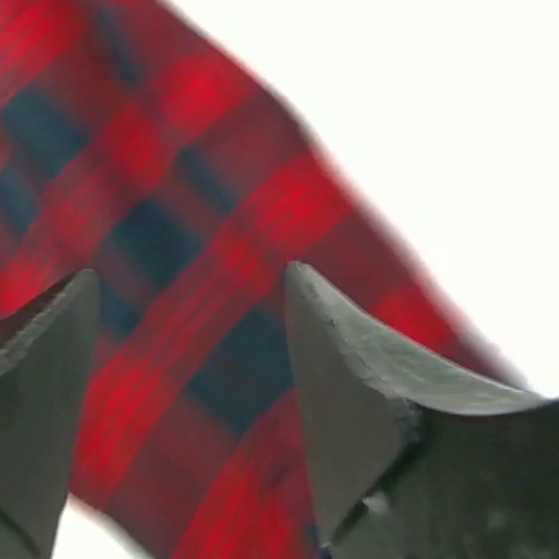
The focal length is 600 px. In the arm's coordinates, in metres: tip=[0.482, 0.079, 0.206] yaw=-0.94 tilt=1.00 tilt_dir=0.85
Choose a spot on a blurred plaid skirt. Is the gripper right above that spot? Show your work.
Blurred plaid skirt: at (105, 170)
Spot straight below the gripper: (312, 268)
Error right in the image: about -0.103 m
Error up in the image: about 0.053 m
Image right, in the arm's axes = (cos(yaw), sin(yaw)) = (cos(-0.94), sin(-0.94)) = (0.590, -0.808)
Image up, in the arm's axes = (-sin(yaw), cos(yaw)) = (0.808, 0.590)
Move = error right * image right + error up * image up = -0.103 * (0.590, -0.808) + 0.053 * (0.808, 0.590) = (-0.018, 0.114) m
New position = tip + move = (0.482, 0.079) + (-0.018, 0.114) = (0.464, 0.193) m
Distance to move = sqrt((-0.018)^2 + 0.114^2) = 0.115 m
Lined up (within 0.02 m)? 0.115 >= 0.02, so no
